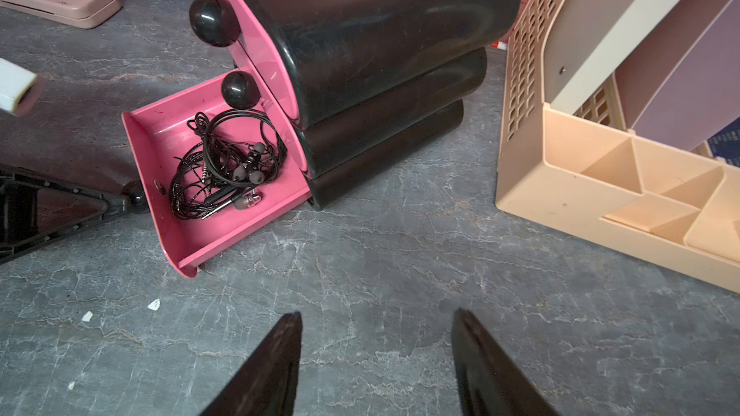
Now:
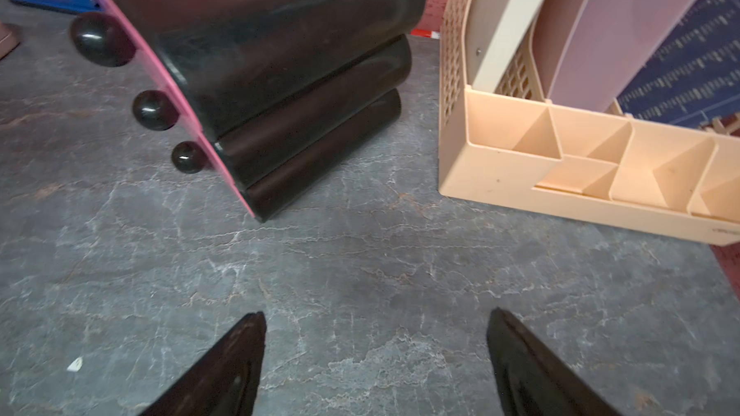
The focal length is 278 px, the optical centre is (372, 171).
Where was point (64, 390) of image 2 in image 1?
[144, 325]
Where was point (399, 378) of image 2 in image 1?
[443, 381]
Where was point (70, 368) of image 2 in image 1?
[150, 306]
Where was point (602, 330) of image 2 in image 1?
[657, 379]
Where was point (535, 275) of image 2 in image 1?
[588, 307]
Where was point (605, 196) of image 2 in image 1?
[679, 240]
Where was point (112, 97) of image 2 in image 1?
[196, 67]
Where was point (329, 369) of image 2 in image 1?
[376, 357]
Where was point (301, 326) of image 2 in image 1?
[353, 311]
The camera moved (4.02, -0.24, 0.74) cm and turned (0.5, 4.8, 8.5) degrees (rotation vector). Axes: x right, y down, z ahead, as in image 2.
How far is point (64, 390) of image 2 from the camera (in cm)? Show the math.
Same point in image 1: (144, 325)
Lens distortion: small, but non-square pixels can throw off triangulation
Depth ~ 20.2 cm
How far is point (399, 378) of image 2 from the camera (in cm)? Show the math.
Same point in image 1: (443, 381)
Lens distortion: small, but non-square pixels can throw off triangulation
Depth ~ 22.4 cm
